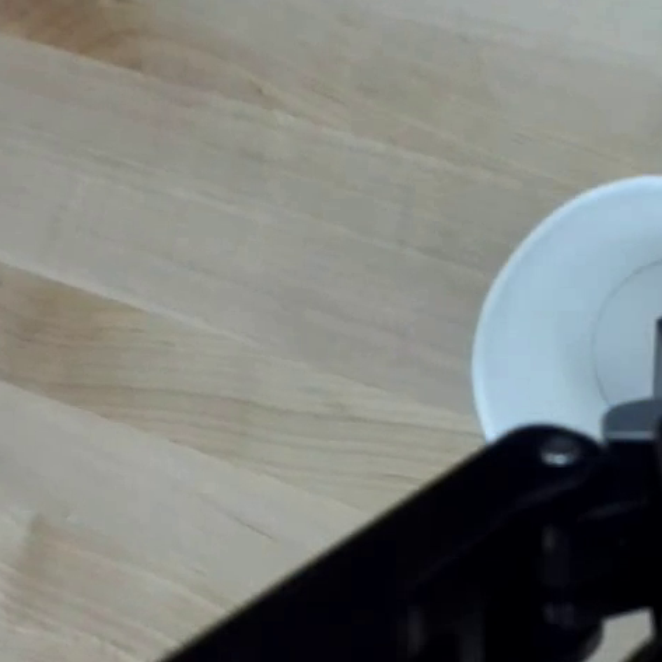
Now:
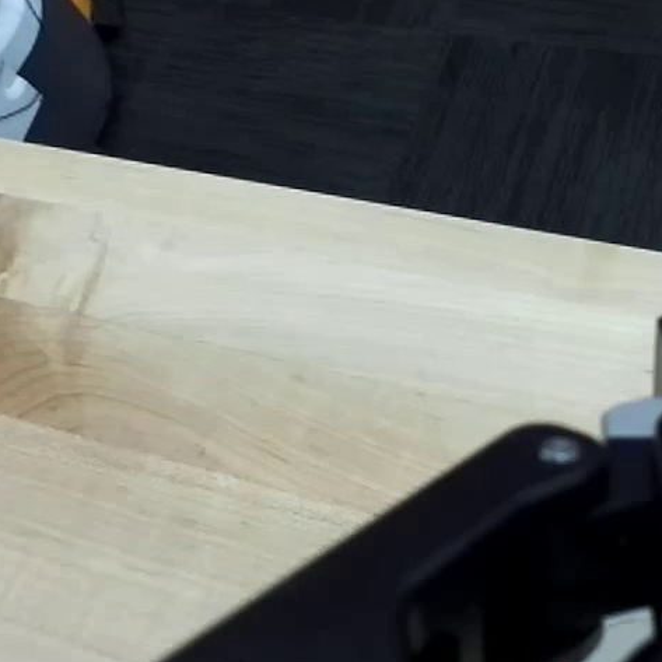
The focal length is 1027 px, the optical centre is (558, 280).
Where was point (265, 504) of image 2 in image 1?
[323, 141]
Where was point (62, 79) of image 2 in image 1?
out of view
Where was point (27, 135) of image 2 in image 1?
out of view
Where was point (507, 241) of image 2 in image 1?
out of view
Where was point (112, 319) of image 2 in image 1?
out of view
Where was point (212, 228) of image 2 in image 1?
out of view
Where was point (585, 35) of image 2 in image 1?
out of view
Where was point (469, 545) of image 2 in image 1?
on the gripper
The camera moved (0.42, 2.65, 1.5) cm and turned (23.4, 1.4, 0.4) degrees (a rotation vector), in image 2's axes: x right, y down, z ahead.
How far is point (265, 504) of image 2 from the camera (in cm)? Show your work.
Same point in image 1: (323, 141)
Lens distortion: small
Corrected for the turn = (323, 141) rotated by (-23.4, -1.4, -0.4) degrees = (289, 571)
Disparity in y = 571 - 504 = 67 px
Pixels from centre = 571 - 280 = 291 px
Depth = (focal length · move down - pixels from centre · move ahead) / disparity = (1027 · 2.65 - 291 · 1.5) / 67 = (2721.55 - 436.5) / 67 = 2285.05 / 67 = 34.1 cm
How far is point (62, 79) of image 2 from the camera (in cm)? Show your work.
Same point in image 1: out of view, so can't triangulate
Depth ≈ 141.9 cm
